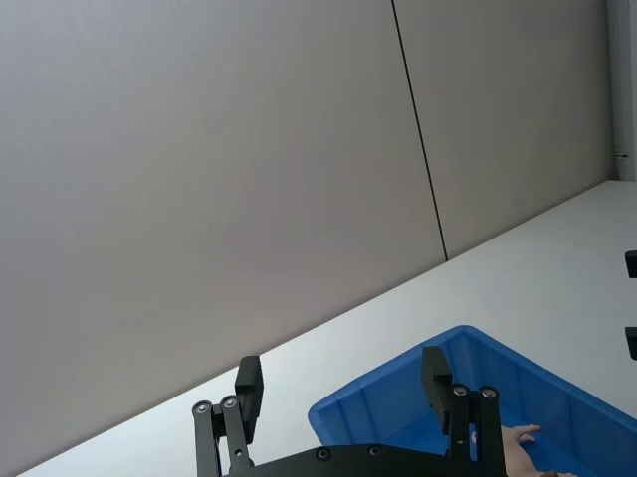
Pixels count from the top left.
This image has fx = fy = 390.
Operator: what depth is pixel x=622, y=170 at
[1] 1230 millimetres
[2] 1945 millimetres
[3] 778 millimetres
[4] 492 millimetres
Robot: 3
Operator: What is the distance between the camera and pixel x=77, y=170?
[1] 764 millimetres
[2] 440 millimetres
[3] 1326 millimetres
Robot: 2
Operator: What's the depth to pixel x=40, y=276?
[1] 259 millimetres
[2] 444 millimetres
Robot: 2
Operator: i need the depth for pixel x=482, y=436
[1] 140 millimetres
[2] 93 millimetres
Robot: 1
